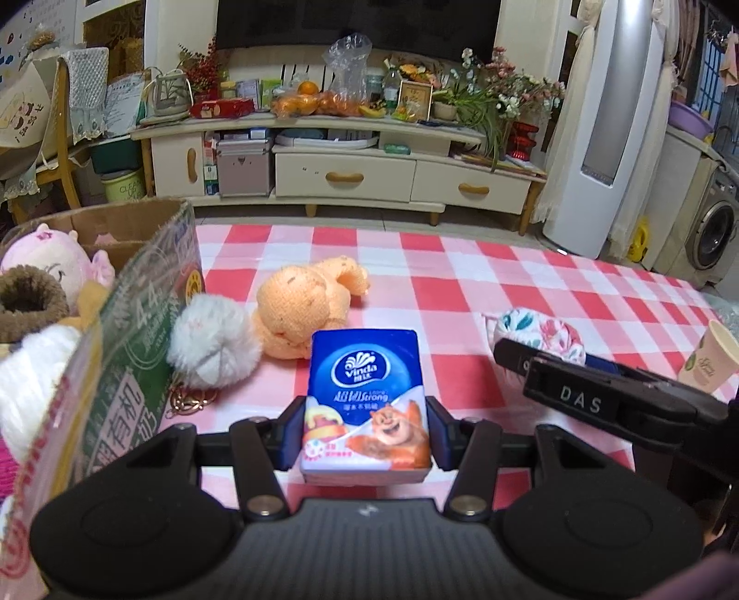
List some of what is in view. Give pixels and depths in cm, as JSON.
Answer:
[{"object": "blue tissue pack", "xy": [366, 397], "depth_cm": 12.7}, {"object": "white fluffy pompom", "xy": [213, 339], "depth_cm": 18.9}, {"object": "orange knotted towel", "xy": [300, 314], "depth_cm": 20.7}, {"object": "floral towel", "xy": [536, 335], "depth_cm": 19.4}, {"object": "green cardboard box", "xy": [139, 323], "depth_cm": 15.9}, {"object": "red-checked tablecloth", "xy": [462, 286], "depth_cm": 33.5}]

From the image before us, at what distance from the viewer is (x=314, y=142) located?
1.083 meters

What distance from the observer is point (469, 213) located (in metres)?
1.477

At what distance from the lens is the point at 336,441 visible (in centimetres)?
11.6

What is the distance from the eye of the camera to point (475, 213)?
4.868 feet

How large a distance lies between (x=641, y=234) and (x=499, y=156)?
0.941 m

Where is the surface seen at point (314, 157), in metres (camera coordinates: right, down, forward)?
(-0.185, -0.572, 1.089)

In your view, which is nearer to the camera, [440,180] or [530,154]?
[440,180]

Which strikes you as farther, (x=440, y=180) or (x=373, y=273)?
(x=440, y=180)

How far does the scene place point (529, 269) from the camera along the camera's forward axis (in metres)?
0.378

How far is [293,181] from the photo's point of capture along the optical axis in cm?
114.0

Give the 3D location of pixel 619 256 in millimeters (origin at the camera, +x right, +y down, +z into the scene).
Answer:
(1152, -303, 1256)

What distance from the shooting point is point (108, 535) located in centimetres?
4.1

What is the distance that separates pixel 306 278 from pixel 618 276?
1.504 ft

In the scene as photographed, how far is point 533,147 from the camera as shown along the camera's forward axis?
1.315 m

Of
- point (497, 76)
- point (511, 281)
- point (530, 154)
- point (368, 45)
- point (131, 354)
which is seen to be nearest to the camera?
point (131, 354)

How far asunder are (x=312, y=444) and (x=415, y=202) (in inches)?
49.24

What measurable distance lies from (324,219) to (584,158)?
1084 millimetres
